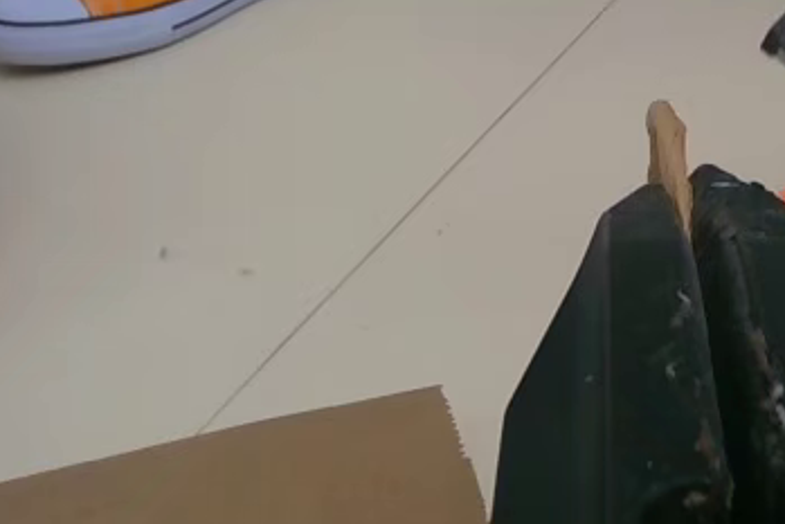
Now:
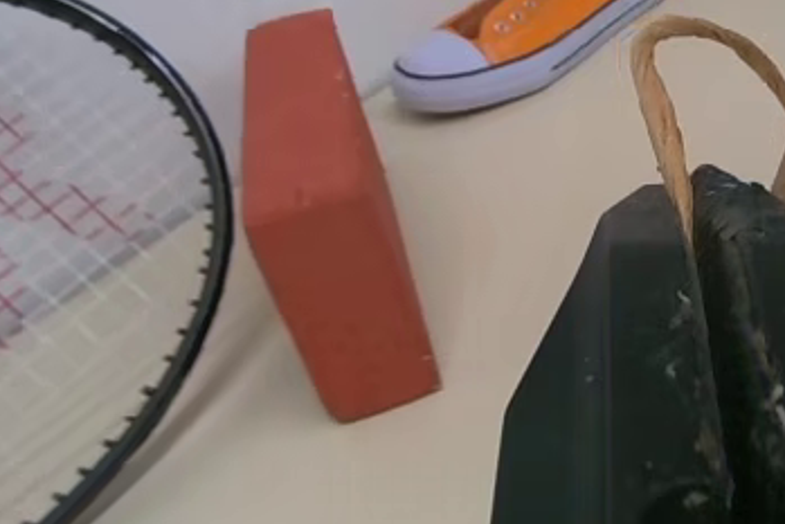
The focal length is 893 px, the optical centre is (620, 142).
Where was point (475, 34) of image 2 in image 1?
out of view
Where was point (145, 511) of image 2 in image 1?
out of view
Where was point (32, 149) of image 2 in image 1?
out of view
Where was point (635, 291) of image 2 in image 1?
on the gripper
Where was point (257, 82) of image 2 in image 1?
out of view
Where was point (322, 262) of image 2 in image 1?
out of view
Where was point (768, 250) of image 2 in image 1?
on the gripper
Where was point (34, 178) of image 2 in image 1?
out of view
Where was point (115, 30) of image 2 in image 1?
out of view
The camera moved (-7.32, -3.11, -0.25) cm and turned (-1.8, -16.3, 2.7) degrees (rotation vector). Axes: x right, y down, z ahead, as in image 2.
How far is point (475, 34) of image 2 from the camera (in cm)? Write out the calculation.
Same point in image 1: out of view, so can't triangulate
Estimated depth ~ 62.1 cm
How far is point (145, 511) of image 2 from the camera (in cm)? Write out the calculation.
Same point in image 1: out of view, so can't triangulate
Estimated depth ~ 36.4 cm
